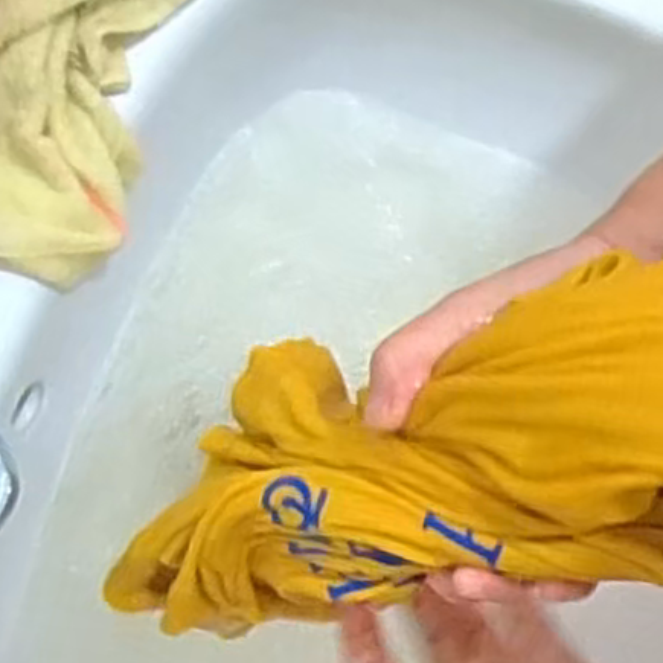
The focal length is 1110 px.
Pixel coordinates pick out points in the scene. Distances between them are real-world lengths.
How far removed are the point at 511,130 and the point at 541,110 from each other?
1.9 cm

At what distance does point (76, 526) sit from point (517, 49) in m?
0.297

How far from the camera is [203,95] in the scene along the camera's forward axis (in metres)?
0.523

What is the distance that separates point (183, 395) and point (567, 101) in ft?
0.741

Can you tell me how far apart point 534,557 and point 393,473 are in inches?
1.82

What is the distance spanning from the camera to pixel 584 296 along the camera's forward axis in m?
0.288

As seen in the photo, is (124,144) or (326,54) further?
(326,54)

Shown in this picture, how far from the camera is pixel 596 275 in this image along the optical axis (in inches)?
11.67

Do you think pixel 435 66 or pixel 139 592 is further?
pixel 435 66

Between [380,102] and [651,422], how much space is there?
0.301 meters

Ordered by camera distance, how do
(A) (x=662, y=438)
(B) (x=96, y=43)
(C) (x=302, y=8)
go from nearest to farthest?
1. (A) (x=662, y=438)
2. (B) (x=96, y=43)
3. (C) (x=302, y=8)

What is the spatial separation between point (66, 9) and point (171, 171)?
129 millimetres

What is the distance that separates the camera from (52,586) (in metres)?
0.528

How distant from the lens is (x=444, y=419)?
30.0cm

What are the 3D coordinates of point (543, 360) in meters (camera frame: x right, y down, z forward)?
(0.055, 0.008, 0.282)

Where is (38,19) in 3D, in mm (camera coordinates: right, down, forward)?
(-106, -114, 416)

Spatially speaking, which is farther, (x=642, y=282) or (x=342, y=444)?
(x=342, y=444)

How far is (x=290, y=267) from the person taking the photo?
531mm

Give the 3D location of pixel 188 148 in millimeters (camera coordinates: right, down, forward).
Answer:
(-67, -87, 535)

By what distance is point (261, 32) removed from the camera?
1.653 feet

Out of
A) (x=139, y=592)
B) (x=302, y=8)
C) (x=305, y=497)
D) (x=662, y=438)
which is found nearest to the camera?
(x=662, y=438)

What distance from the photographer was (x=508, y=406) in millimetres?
286

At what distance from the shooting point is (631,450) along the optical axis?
0.263m
